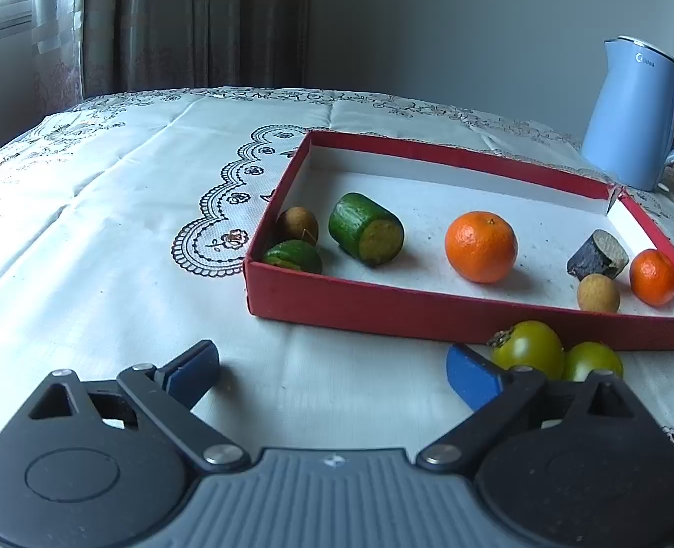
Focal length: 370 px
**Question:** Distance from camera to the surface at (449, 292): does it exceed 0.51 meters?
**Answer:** No.

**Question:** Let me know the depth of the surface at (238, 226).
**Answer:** 0.242 meters.

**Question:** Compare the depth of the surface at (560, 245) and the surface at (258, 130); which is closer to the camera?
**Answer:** The surface at (560, 245).

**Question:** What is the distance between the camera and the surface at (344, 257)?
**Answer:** 0.220 meters.

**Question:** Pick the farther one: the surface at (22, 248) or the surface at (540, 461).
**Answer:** The surface at (22, 248).

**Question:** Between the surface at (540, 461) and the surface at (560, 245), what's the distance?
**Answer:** 0.254 meters.

